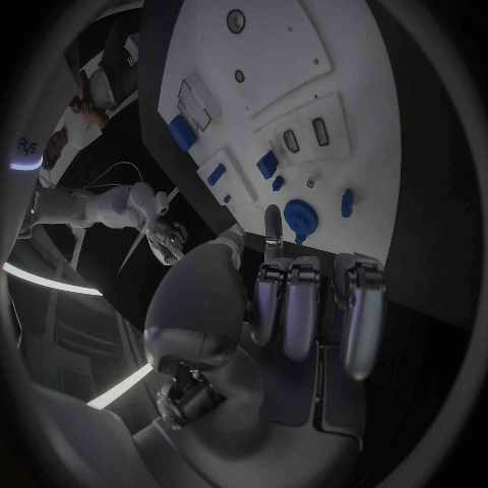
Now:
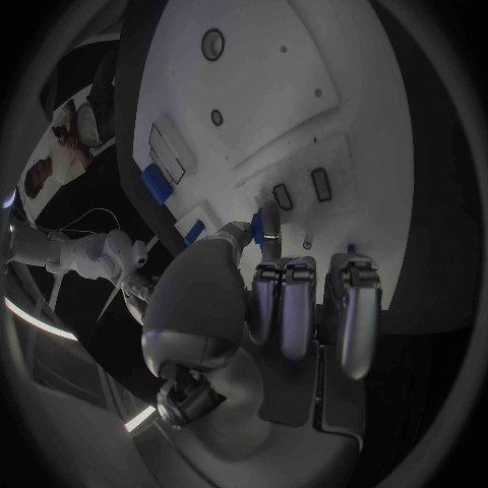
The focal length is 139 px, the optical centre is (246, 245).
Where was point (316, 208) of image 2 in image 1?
[317, 152]
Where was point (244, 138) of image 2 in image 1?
[261, 93]
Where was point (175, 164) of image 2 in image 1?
[202, 113]
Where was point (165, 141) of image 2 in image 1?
[193, 94]
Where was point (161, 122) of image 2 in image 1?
[189, 79]
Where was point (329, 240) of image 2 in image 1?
[331, 183]
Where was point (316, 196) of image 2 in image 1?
[317, 141]
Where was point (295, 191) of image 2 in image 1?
[300, 136]
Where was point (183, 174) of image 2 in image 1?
[209, 122]
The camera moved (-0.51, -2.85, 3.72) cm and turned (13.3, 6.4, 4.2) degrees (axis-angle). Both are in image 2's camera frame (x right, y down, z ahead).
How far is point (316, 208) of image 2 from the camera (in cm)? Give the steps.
Same point in image 1: (317, 152)
Lens distortion: too large to triangulate
Depth ~ 11.4 cm
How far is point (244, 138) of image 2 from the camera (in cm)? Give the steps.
Same point in image 1: (261, 93)
Lens distortion: too large to triangulate
Depth ~ 10.6 cm
